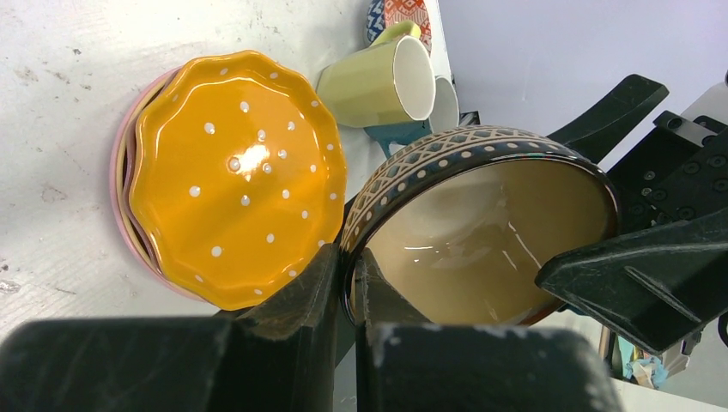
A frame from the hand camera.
For the blue mug near <403, 132> and the pale-yellow mug near <379, 81>, how much farther from the camera is the first, in inches? Roughly is fine. Say it as you would aloud. -> Four inches.
What is the distance between the camera and the spot at pixel <78, 225>, in inches? Roughly is fine. Say it as you would aloud. -> Ten inches.
How far is the spot at pixel <261, 326> from me, looking through this camera, in inches? Roughly is fine. Say it as you would aloud. -> Three inches.
